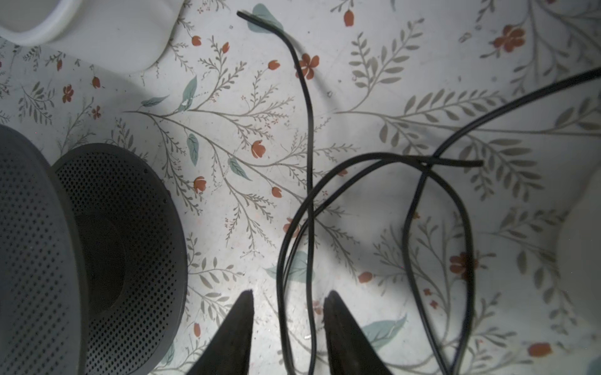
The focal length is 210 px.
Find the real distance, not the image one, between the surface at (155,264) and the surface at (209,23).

Looks like 180 mm.

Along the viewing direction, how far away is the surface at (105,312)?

Looks like 180 mm.

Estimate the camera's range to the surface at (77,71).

Roughly 201 mm.

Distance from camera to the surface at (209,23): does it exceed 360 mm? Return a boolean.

false

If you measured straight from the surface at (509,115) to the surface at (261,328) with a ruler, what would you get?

It comes to 187 mm.

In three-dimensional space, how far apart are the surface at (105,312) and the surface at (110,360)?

Roughly 38 mm in a straight line.

